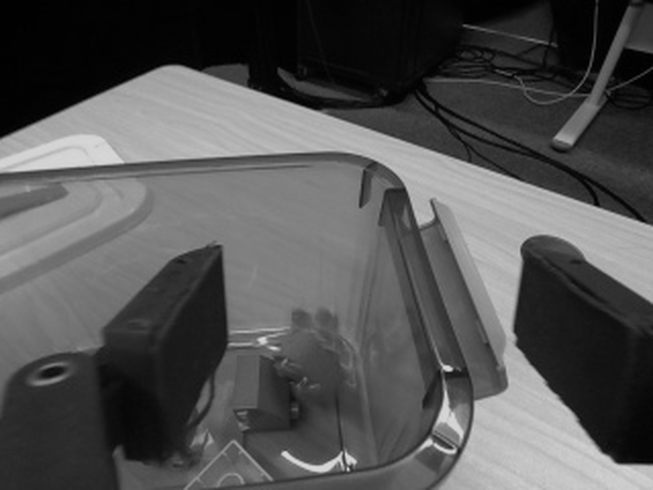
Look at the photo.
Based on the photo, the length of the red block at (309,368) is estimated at 4.2 cm.
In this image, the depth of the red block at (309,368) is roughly 24.6 cm.
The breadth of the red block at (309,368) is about 3.0 cm.
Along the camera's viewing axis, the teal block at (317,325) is 28.0 cm out.
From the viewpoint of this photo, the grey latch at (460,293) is 17.6 cm away.
